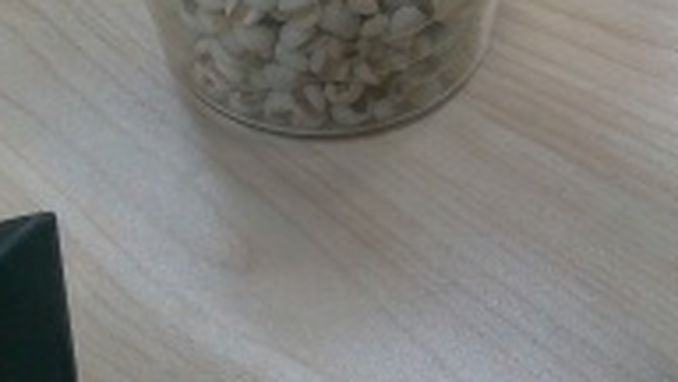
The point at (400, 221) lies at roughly 5.9 in from the camera.
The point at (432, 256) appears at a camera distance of 5.7 in.
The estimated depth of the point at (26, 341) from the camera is 3.3 in.
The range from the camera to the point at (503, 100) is 6.4 in.
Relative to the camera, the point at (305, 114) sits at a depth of 6.0 in.
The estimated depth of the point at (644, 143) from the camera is 6.2 in.
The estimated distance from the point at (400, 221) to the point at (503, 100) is 1.5 in.
